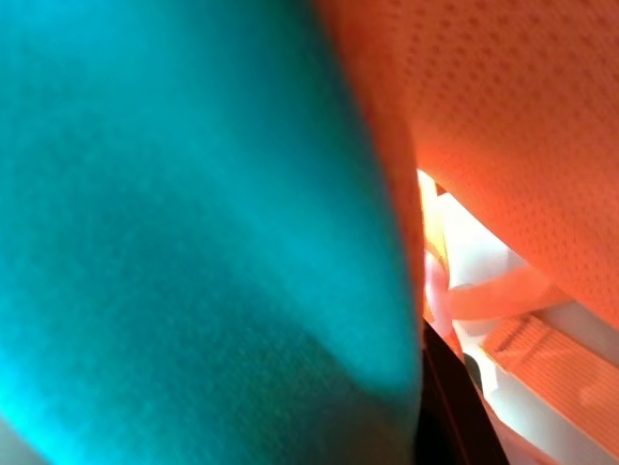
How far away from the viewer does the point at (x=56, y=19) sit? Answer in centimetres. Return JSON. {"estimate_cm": 4.9}
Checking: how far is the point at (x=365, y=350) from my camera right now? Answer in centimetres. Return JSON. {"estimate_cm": 6.2}
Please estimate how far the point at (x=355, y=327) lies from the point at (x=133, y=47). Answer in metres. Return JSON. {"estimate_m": 0.048}
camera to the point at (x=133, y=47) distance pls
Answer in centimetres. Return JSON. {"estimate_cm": 5.2}
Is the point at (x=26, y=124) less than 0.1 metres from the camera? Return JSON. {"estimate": true}
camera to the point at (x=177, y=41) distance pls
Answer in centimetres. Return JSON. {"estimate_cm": 5.3}
